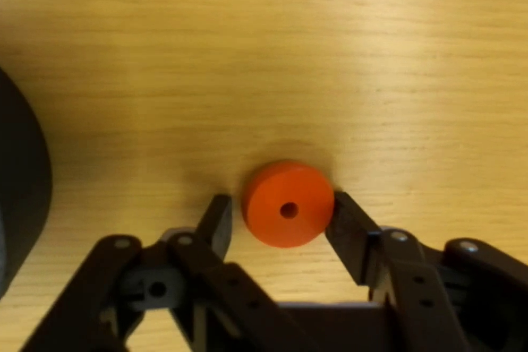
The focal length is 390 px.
estimated depth of the orange disc = 161 mm
the orange disc width = 37 mm
